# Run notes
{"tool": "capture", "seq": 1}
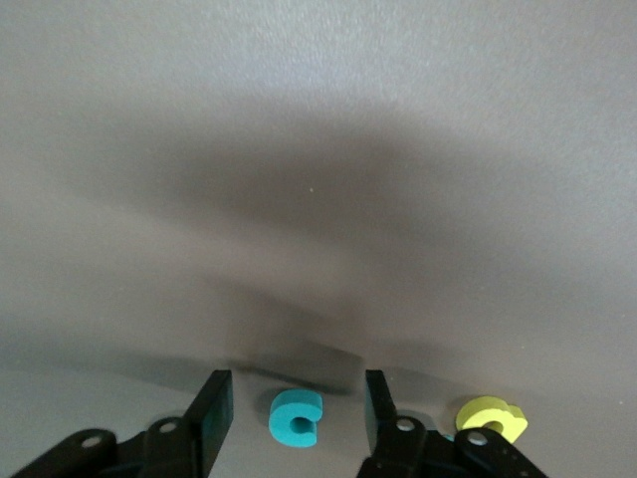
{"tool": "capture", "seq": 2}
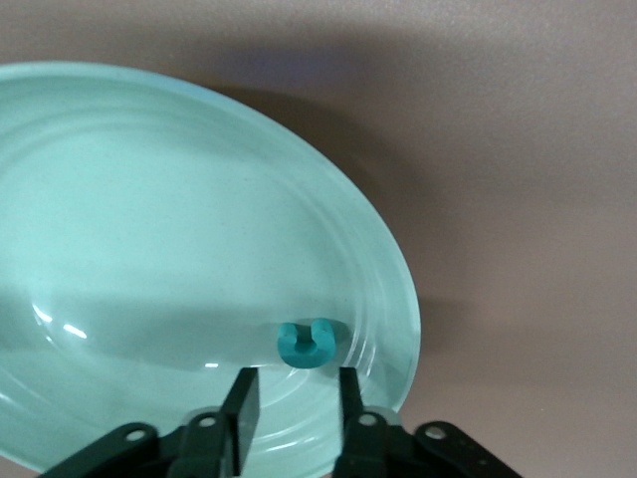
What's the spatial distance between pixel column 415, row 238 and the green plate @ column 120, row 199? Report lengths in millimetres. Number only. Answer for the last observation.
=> 108
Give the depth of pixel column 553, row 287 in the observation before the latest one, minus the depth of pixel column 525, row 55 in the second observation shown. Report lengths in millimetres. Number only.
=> 27
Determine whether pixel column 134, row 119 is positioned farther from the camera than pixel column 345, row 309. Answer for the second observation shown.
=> no
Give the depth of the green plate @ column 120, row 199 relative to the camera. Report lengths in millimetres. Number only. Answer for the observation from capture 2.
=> 135
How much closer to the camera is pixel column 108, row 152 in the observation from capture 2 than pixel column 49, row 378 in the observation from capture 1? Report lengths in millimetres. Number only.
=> 32
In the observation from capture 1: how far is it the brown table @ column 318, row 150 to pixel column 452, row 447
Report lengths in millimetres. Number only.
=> 98
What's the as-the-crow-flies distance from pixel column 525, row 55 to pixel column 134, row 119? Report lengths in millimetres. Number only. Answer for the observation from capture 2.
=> 122
